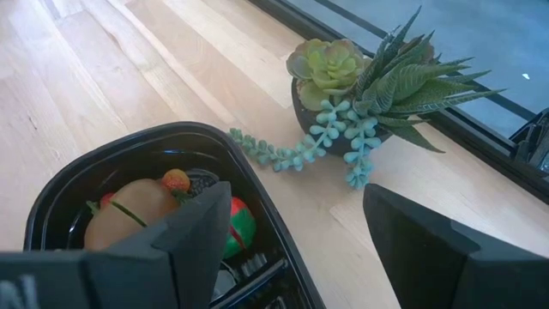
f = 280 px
Measured from the camera, pixel (x=358, y=196) sits behind the green potted plant near (x=360, y=87) by 38 millimetres.
The camera is separated from the black oval tupperware near (x=103, y=154) by 218 millimetres.
Measured point to point, the green potted plant near (x=360, y=87) and the black oval tupperware near (x=103, y=154) are 204 millimetres apart.
Of the pair pixel (x=116, y=234) and pixel (x=412, y=221), the one farther out is pixel (x=116, y=234).
Between pixel (x=112, y=220) and pixel (x=97, y=152), the one that comes first in depth is pixel (x=112, y=220).
In camera coordinates, pixel (x=489, y=35) has a depth of 1665 millimetres.
Pixel (x=116, y=234) and pixel (x=489, y=35) are 2177 millimetres apart.
The z-distance from the camera to pixel (x=192, y=106) is 302 millimetres.
